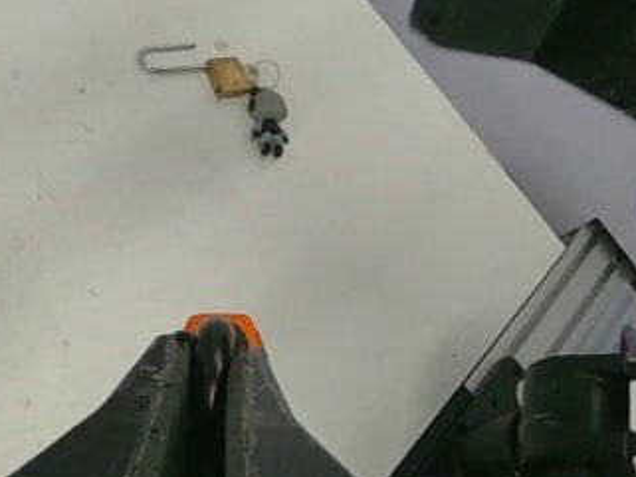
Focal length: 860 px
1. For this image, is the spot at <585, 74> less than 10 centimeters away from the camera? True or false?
false
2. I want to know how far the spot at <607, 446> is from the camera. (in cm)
50.0
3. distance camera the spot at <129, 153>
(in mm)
578
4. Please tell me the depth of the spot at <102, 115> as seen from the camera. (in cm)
57.7
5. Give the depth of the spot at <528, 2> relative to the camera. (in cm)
17.9
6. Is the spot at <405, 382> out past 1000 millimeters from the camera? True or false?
false
